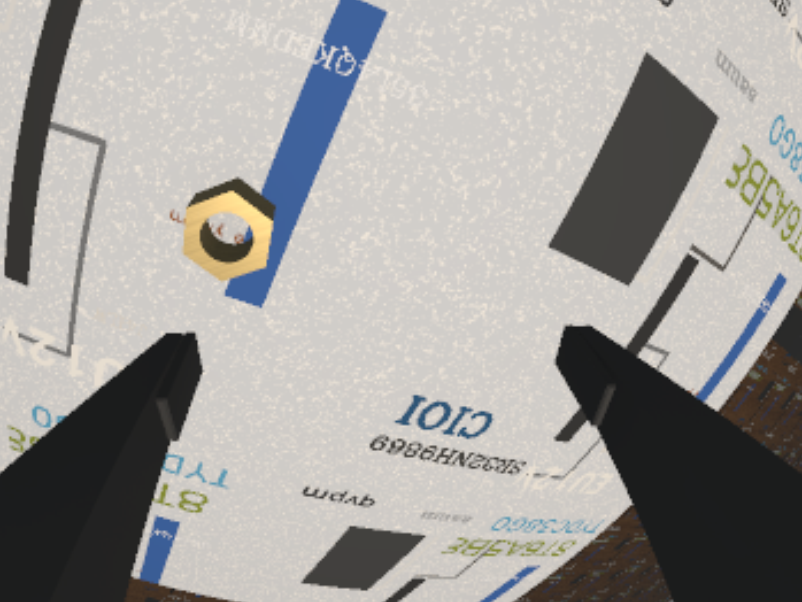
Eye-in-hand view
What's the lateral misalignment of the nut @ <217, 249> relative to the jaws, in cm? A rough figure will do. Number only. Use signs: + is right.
-6

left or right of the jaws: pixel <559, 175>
right

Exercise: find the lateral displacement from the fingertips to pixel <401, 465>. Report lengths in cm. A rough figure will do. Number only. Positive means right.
3

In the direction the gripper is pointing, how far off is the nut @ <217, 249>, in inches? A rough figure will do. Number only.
3

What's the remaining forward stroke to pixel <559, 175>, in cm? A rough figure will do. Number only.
10

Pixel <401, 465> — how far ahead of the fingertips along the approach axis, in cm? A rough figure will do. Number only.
10

